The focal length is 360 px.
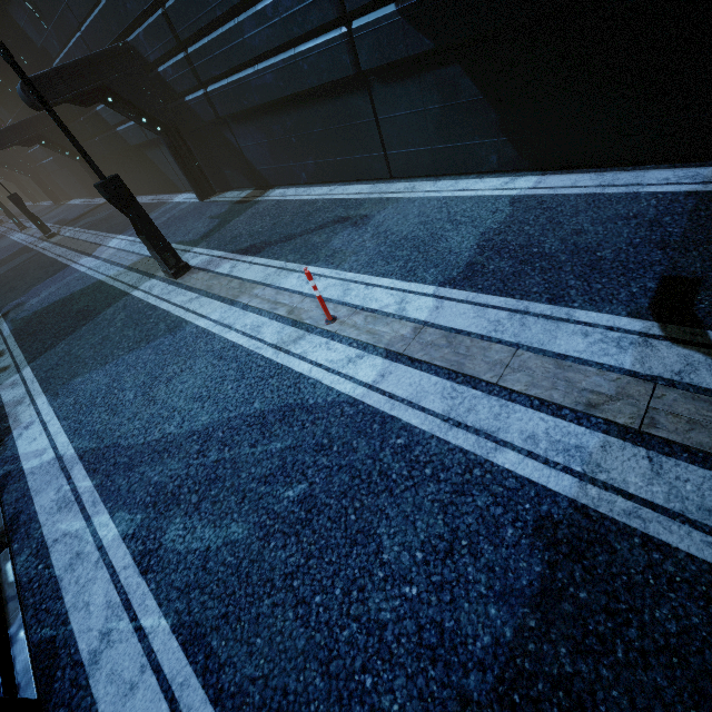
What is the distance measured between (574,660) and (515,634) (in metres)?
0.34

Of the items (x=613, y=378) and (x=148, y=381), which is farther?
(x=148, y=381)

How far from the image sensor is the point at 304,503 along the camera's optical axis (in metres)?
3.62

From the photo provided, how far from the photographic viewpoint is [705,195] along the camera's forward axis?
4840mm

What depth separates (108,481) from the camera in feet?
15.7

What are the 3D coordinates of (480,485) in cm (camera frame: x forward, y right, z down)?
(318, 111, 116)

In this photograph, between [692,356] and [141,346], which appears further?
[141,346]

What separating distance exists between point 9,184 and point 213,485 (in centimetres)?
6445

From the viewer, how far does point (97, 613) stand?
3.53 m

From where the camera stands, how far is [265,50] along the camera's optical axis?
8453mm

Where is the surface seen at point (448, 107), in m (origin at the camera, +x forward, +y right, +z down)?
(7.03, 1.83, -4.91)

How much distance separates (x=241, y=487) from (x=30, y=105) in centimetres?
1352

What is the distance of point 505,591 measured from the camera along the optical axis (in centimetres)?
260

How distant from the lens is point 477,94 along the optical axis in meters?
6.56

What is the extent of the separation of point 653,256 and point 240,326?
20.3 feet

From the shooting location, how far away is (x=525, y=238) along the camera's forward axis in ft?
18.0

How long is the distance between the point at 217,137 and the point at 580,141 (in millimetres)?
11328

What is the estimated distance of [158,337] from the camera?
7262 millimetres

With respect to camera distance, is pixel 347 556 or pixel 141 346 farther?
pixel 141 346

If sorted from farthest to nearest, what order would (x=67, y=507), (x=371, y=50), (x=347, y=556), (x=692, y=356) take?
(x=371, y=50) > (x=67, y=507) > (x=692, y=356) > (x=347, y=556)

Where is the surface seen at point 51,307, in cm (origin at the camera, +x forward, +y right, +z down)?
(1109, -948, -151)

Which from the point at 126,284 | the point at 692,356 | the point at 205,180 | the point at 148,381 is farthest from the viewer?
the point at 205,180

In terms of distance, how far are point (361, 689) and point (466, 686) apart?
0.73m
